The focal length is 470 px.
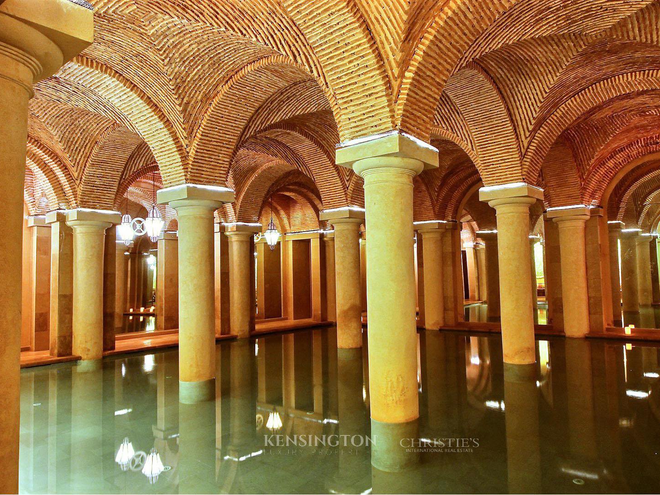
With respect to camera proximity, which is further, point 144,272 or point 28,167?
point 144,272

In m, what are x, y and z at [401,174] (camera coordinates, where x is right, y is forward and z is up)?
(0.80, 5.15, 0.81)

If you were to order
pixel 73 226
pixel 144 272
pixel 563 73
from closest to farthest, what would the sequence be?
pixel 563 73 < pixel 73 226 < pixel 144 272

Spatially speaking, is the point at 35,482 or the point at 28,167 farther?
the point at 28,167

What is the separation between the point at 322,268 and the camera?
59.0ft

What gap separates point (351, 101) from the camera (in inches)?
214

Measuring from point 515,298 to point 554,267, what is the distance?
595cm

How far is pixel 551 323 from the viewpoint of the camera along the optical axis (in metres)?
13.3

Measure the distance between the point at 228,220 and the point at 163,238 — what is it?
3.01 meters

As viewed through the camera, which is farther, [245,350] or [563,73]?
[245,350]

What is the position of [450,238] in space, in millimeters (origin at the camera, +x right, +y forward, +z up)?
(4080, 15502, 316)

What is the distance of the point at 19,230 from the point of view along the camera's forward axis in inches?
104

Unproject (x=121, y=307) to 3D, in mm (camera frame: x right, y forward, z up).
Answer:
(-8250, 19548, -2402)

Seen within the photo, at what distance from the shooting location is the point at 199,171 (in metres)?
7.80

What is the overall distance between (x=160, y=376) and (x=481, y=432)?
615 cm

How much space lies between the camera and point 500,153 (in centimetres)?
836

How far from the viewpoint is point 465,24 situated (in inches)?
206

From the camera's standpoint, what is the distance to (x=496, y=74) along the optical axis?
25.9 ft

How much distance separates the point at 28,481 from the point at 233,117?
565 cm

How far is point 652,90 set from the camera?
29.4ft

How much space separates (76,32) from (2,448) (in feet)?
7.22

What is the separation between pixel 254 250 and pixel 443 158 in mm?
7349

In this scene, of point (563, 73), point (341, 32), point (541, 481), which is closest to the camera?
point (541, 481)
